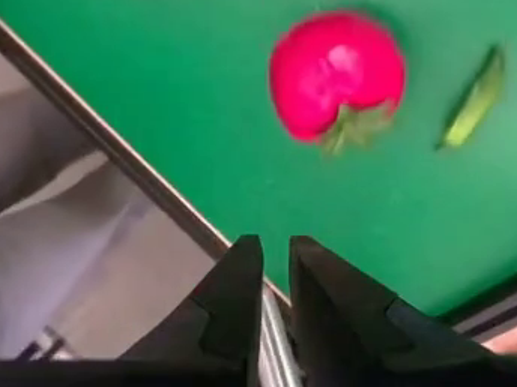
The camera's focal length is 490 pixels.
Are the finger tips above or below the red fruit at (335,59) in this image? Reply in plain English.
In the image, the finger tips are below the red fruit at (335,59).
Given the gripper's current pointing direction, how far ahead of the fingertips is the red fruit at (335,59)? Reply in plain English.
For the fingertips to be even with the red fruit at (335,59), the arm must advance 139 mm.
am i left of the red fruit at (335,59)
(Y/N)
Y.
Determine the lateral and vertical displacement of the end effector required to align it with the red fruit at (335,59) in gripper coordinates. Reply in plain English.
To line the gripper up with the red fruit at (335,59) in its own frame, it should move 34 mm right and 28 mm up.
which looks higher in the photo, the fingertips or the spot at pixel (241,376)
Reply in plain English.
The fingertips are higher in the photo.
